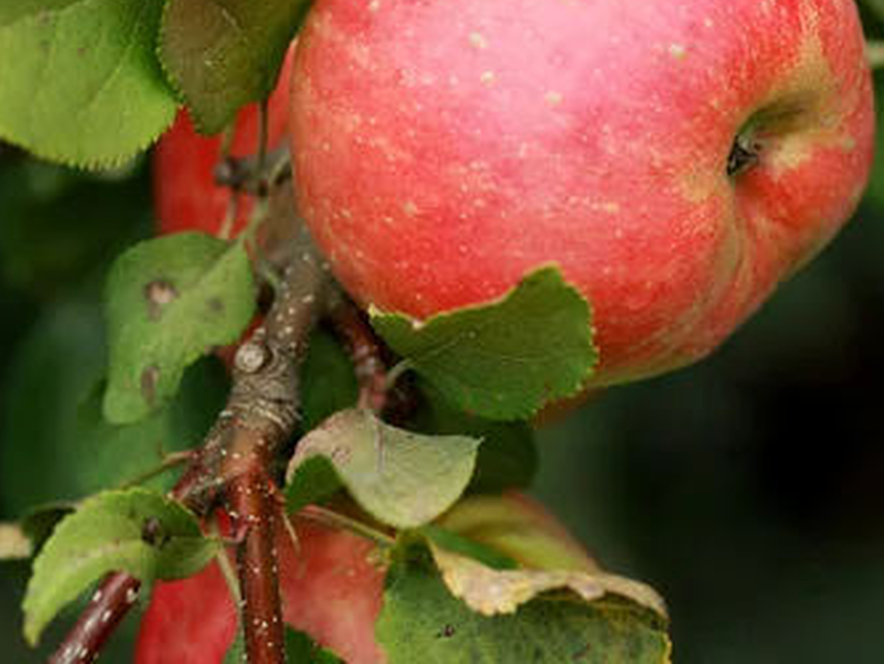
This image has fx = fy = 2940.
Depth to the red apple at pixel (582, 88), please.

0.393 metres.

